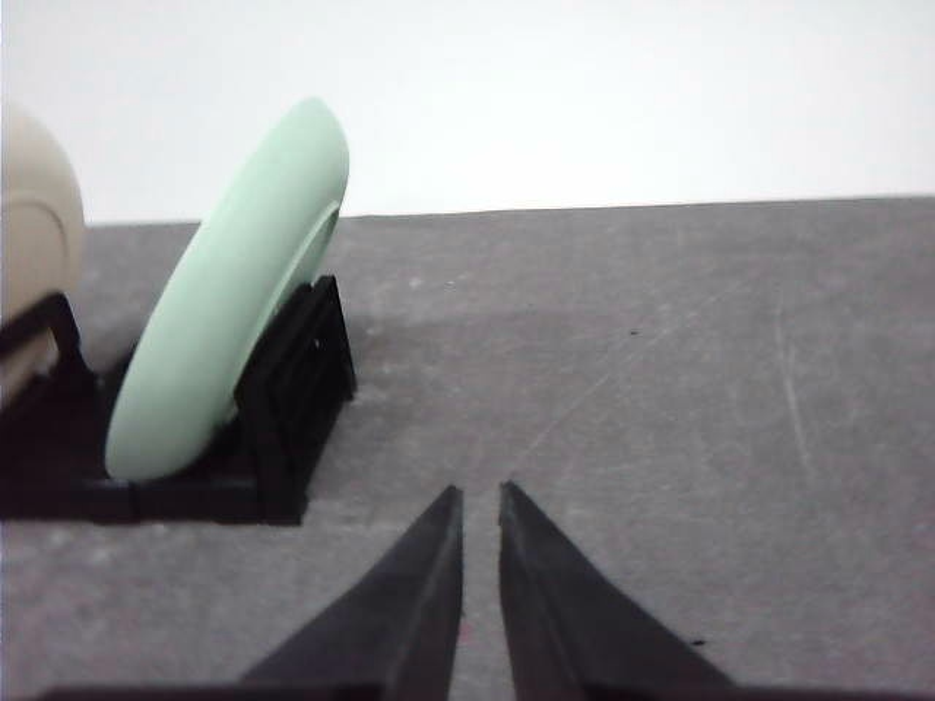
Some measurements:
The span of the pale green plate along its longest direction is 178 mm.
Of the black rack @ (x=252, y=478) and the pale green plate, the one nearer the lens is the pale green plate.
